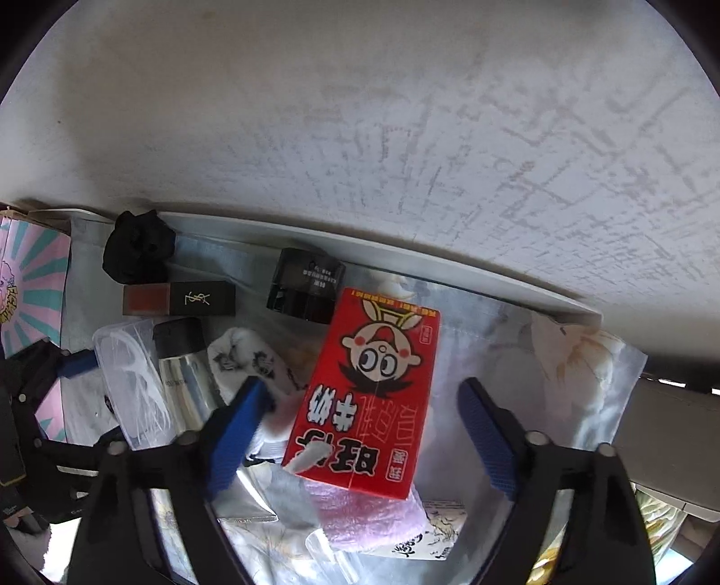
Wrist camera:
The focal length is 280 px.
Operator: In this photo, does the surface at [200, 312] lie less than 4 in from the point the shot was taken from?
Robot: No.
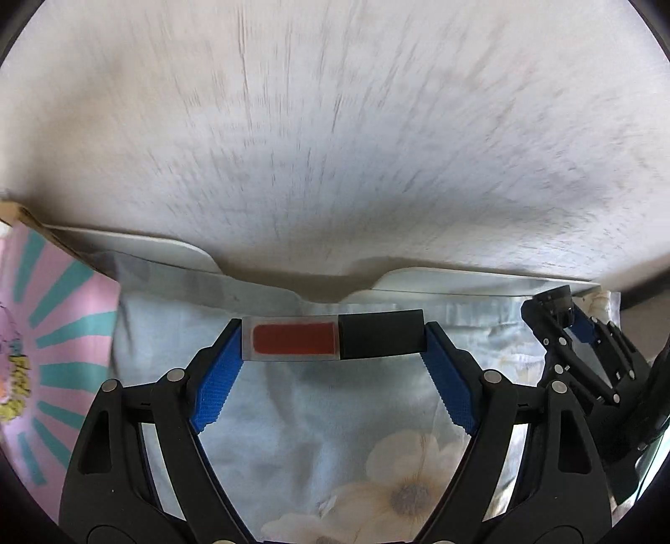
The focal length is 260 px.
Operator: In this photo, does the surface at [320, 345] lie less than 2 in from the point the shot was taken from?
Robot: No.
